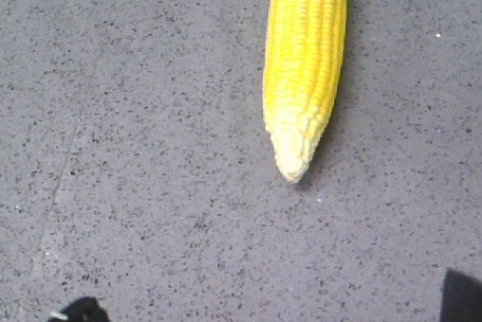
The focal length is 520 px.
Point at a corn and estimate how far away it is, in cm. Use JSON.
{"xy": [308, 4], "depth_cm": 30.8}
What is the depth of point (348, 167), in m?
0.302
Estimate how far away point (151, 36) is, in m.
0.360
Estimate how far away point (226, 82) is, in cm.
33.8
